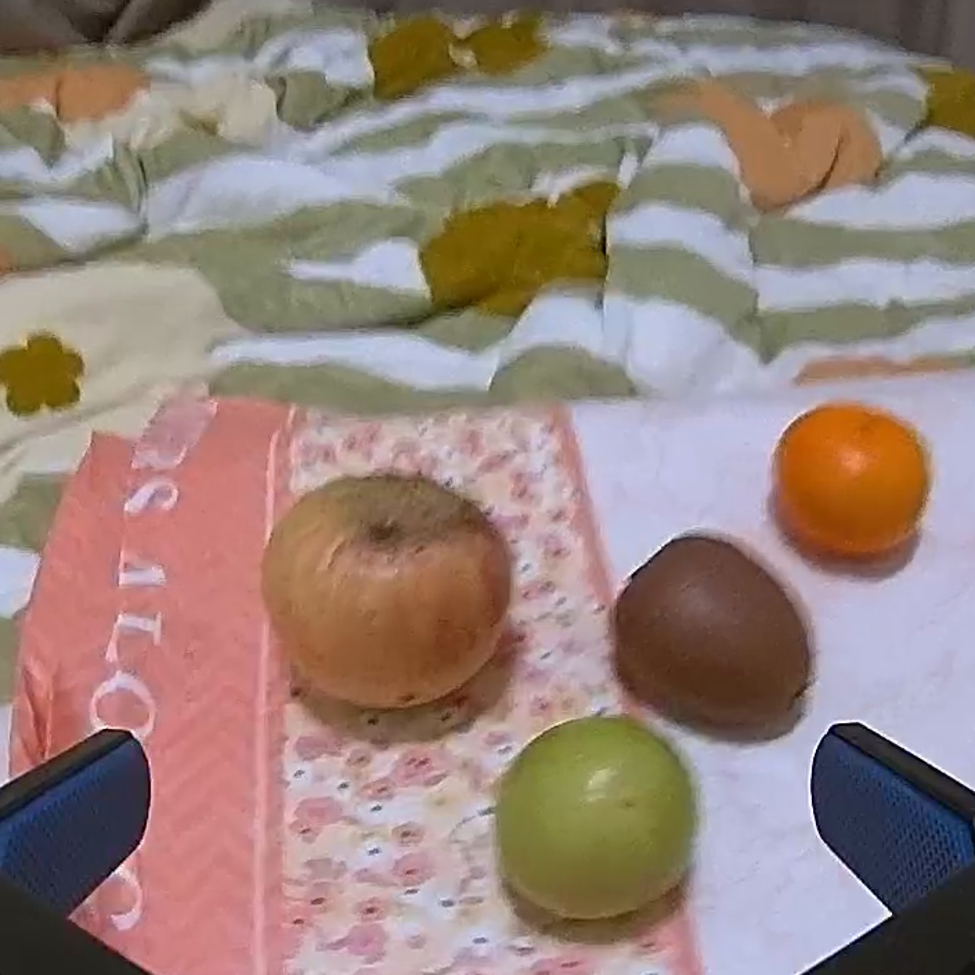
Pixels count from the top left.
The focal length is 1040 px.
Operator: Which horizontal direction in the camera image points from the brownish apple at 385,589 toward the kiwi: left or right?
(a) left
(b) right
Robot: (b)
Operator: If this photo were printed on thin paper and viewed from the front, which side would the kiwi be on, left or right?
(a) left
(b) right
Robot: (b)
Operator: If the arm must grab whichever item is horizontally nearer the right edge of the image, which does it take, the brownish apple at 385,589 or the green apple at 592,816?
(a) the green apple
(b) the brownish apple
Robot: (a)
